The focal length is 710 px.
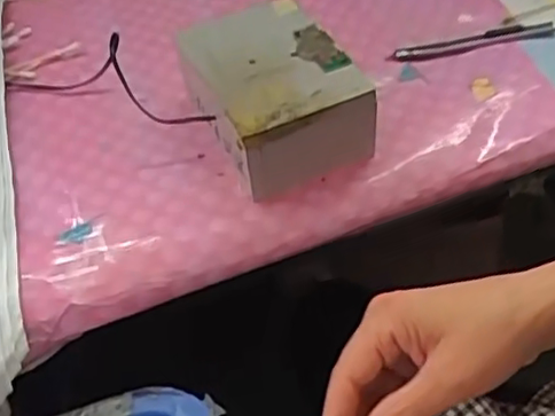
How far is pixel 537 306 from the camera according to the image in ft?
1.126

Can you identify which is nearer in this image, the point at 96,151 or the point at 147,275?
the point at 147,275

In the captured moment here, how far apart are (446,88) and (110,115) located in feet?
0.798

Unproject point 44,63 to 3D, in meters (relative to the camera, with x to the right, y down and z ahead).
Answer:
(-0.181, -0.112, 0.551)

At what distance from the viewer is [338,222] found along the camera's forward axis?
0.450 m

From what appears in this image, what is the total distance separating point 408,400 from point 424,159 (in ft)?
0.638

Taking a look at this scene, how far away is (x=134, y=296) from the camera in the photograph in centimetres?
42.2

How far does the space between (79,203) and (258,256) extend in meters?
0.123

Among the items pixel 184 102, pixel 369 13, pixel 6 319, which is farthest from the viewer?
pixel 369 13

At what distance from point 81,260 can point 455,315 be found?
0.734 feet

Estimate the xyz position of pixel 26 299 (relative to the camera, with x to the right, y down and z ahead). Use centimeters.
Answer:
(-14.7, 5.4, 41.7)

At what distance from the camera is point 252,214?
1.477 ft

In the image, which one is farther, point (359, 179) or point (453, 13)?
point (453, 13)

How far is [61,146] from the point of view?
494 millimetres

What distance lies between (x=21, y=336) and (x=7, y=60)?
9.85 inches

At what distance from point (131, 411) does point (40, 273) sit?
10.0 cm

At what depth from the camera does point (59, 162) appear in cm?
48.6

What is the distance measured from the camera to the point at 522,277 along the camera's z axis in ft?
1.195

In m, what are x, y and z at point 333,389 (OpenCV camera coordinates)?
(0.028, 0.090, 0.352)

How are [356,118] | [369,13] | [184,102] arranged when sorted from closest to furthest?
1. [356,118]
2. [184,102]
3. [369,13]

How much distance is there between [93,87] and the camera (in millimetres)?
534

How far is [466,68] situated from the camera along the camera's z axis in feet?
1.733

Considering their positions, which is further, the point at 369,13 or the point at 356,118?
the point at 369,13
